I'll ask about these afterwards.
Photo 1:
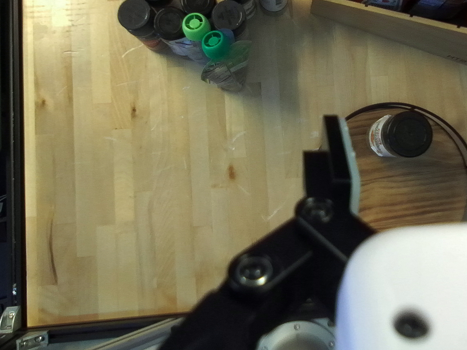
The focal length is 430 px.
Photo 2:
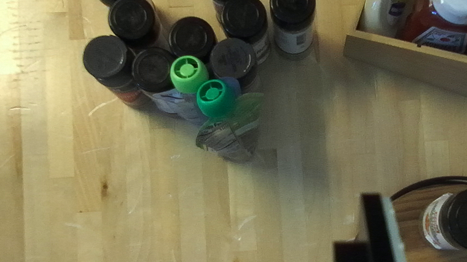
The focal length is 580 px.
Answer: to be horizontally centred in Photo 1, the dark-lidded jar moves right.
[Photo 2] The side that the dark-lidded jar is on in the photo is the left.
